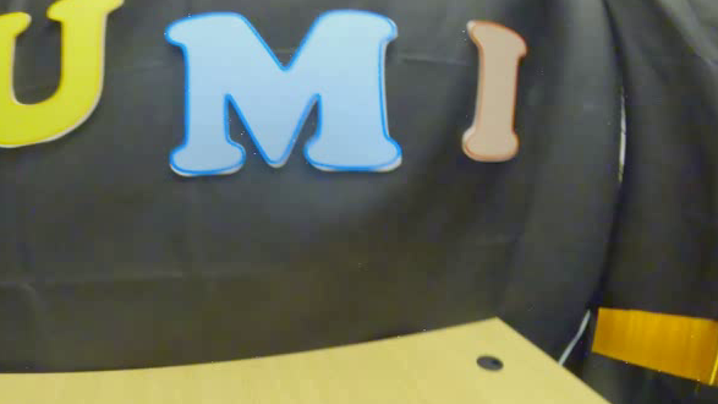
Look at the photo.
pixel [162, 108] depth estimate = 0.57 m
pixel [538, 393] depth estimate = 0.63 m
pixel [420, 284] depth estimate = 0.82 m
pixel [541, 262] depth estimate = 0.96 m
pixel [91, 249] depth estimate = 0.54 m
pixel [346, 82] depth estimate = 0.67 m
